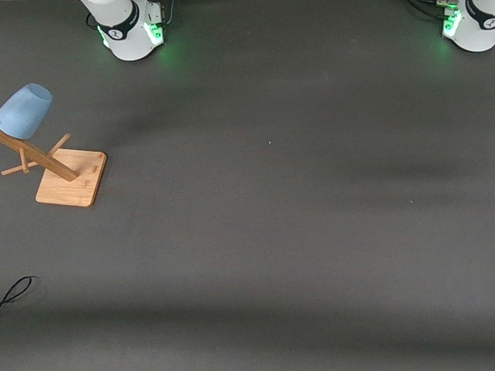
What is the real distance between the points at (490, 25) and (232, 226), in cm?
87.7
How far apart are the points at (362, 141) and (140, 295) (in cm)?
69.4
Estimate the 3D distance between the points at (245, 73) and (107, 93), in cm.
41.2
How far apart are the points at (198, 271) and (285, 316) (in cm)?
24.1
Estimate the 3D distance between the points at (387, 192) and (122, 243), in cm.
69.7
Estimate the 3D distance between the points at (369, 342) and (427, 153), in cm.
50.9
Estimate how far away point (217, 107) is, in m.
1.199
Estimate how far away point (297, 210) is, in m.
1.082
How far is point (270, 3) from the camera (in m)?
1.312
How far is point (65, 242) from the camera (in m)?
1.073
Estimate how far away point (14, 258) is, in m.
1.069
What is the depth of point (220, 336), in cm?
98.4
